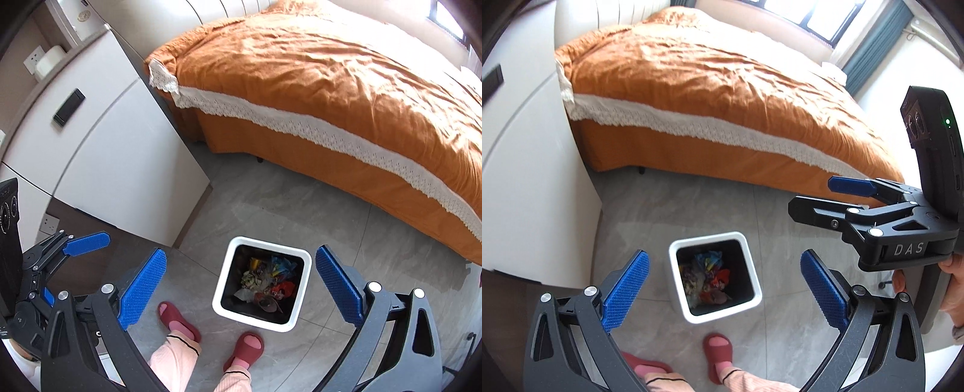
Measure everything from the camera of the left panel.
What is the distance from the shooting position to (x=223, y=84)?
443mm

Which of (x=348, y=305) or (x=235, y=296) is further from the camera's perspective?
(x=235, y=296)

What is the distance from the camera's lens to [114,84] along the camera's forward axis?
0.268 meters

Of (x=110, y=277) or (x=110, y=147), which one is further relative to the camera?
(x=110, y=277)

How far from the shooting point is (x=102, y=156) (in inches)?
12.74

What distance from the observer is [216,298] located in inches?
15.92

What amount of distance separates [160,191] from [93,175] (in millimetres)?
246

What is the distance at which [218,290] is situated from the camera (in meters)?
0.412

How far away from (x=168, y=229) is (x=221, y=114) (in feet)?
1.497

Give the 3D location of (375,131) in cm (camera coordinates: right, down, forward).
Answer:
(30.7, -15.1, 31.8)

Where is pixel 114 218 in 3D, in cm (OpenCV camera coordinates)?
(-34.0, 5.4, 41.1)

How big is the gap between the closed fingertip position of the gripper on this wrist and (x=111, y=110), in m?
0.397

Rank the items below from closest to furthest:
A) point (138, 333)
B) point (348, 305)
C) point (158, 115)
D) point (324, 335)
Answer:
point (348, 305)
point (158, 115)
point (324, 335)
point (138, 333)

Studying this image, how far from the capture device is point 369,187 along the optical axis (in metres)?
0.505

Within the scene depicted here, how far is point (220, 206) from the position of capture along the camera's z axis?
2.729ft

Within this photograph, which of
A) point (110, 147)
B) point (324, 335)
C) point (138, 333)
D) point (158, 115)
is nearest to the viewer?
point (110, 147)

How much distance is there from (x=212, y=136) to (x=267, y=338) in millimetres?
837

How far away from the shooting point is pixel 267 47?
0.431 meters

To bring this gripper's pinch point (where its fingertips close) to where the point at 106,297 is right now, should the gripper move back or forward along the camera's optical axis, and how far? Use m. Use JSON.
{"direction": "back", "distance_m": 0.075}

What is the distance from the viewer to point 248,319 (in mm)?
372

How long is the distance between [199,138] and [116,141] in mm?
539

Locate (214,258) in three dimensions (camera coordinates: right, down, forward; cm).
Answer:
(-10.6, 25.6, 74.1)

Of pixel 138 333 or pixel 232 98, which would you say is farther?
pixel 138 333

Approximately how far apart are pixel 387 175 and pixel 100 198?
0.765m

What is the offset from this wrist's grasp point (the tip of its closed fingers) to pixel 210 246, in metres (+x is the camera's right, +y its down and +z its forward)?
(-0.127, 0.168, 0.639)

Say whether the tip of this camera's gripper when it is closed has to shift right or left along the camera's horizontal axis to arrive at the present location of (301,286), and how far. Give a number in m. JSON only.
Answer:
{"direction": "right", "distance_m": 0.141}

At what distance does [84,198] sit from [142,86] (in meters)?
0.292
